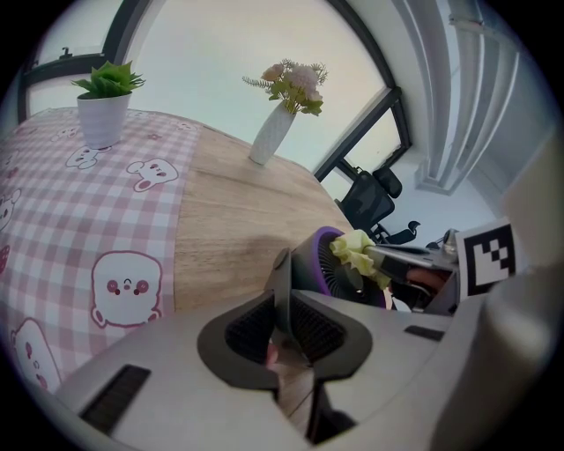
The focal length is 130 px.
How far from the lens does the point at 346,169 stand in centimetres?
128.4

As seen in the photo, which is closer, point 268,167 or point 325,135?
point 268,167

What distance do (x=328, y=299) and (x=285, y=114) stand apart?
0.409m

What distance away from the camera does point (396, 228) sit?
1986 millimetres

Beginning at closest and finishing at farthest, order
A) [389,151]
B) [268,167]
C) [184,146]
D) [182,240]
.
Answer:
1. [182,240]
2. [184,146]
3. [268,167]
4. [389,151]

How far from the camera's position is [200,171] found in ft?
0.748

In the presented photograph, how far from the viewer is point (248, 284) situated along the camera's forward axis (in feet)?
0.519

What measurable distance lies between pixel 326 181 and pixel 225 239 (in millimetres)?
1430

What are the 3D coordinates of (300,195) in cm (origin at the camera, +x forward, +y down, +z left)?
(42.3, -9.6, -6.6)

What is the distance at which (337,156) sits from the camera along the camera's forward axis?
1.078 m

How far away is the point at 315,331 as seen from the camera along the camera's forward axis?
73mm

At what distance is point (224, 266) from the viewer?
0.154 meters

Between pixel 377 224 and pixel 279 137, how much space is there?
202.3 centimetres

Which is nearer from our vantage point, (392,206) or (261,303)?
(261,303)

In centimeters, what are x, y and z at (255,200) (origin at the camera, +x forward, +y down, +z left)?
(27.1, -5.2, 5.3)

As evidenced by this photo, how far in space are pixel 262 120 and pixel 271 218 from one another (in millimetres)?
837

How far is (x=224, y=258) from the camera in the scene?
160 millimetres
